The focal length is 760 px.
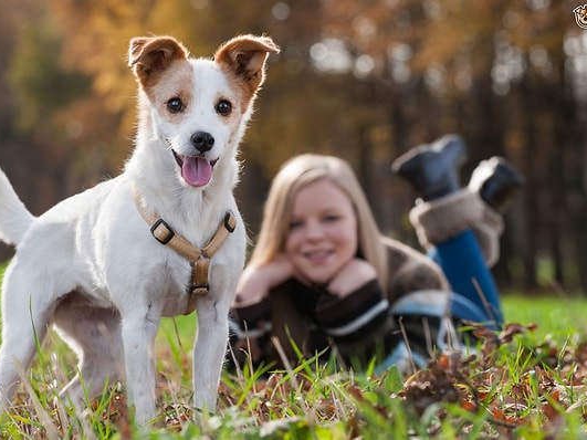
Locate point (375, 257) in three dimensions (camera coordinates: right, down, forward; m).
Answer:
(0.52, 0.23, 4.82)

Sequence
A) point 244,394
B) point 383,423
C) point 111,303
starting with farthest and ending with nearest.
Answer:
point 111,303
point 244,394
point 383,423

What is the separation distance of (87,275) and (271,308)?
1952 millimetres

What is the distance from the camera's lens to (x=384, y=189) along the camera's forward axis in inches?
781

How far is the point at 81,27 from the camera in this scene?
16407 mm

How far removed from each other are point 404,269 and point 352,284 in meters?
0.73

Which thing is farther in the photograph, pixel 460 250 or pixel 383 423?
pixel 460 250

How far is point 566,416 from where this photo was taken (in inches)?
76.4

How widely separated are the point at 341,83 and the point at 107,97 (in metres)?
4.87

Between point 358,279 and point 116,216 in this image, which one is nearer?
point 116,216

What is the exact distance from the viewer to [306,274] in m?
4.59

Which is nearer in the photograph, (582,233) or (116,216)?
(116,216)

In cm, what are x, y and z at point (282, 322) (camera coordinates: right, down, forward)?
(-7, 63, 467)

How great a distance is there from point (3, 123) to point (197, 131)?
25.6 m

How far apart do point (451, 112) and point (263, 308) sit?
1261 cm

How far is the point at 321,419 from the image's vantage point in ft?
7.82

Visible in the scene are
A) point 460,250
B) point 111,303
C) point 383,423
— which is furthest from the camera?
point 460,250

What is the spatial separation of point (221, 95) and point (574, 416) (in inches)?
60.5

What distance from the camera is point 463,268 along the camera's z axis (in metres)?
5.32

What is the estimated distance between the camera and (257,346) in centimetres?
428

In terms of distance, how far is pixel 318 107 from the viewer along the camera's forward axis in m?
14.3

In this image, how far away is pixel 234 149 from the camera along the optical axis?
2.85 meters

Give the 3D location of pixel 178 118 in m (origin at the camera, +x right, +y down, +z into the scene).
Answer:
(-0.40, -0.35, 2.64)
